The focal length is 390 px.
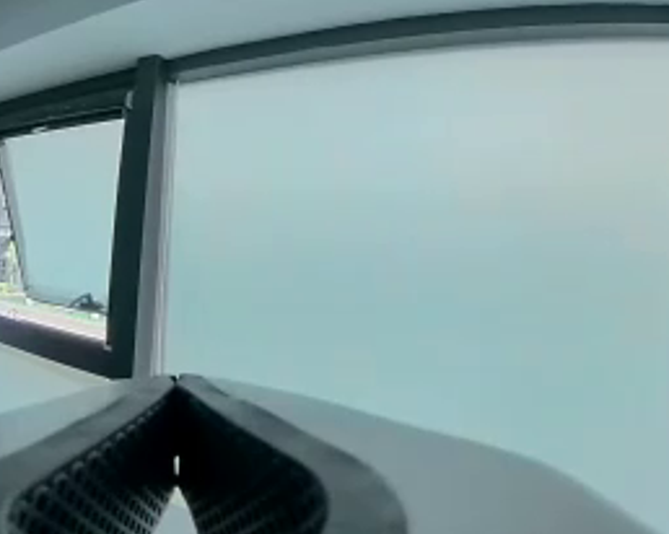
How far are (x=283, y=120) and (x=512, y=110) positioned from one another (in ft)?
1.804

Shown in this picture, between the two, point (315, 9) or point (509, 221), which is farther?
point (509, 221)

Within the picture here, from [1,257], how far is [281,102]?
52.82 inches

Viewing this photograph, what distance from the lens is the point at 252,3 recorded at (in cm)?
72.5

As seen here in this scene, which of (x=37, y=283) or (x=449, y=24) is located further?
(x=37, y=283)

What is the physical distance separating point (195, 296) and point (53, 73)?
84.6 centimetres

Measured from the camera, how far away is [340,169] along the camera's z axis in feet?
3.134

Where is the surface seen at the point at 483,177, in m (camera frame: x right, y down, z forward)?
(0.343, -0.188, 0.919)

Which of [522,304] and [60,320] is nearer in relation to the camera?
[522,304]

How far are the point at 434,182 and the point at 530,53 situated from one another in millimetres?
399

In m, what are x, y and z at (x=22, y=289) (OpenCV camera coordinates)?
(-1.297, 0.161, 1.337)

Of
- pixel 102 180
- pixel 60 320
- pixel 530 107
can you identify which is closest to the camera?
pixel 530 107

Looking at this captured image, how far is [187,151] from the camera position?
39.45 inches

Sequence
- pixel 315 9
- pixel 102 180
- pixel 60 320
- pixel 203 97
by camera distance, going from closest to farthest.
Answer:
1. pixel 315 9
2. pixel 203 97
3. pixel 102 180
4. pixel 60 320

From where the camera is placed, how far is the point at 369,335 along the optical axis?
95.9 cm

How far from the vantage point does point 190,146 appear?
3.280 feet

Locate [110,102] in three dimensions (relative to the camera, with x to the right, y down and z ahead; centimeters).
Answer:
(-64.2, -48.3, 95.4)

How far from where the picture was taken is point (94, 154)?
1.089m

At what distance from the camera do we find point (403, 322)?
37.37 inches

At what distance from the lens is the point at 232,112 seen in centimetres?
98.3

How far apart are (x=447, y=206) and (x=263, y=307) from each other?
49.1 centimetres

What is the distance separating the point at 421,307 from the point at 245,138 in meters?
0.595

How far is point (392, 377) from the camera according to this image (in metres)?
0.954
